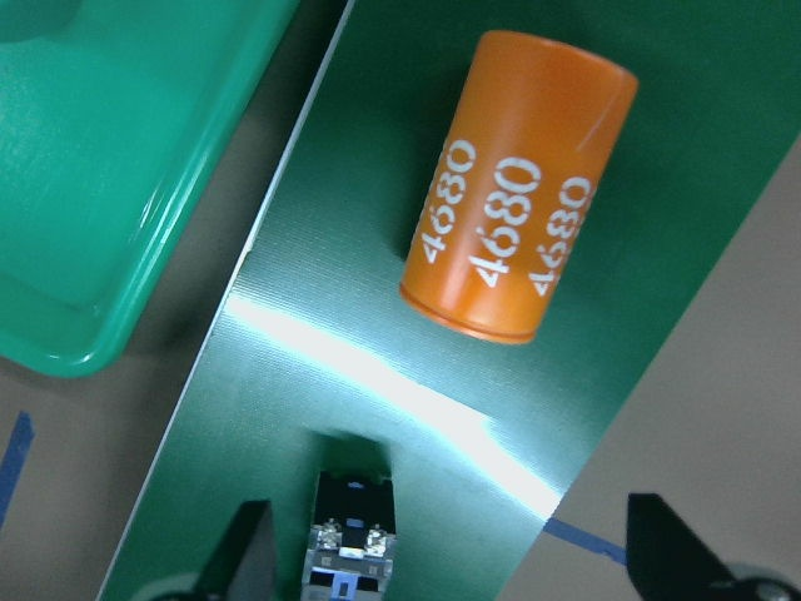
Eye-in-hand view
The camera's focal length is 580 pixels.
The longest measurement of the orange cylinder is around 74mm.
A grasp on the orange cylinder requires a jaw opening of about 42mm.
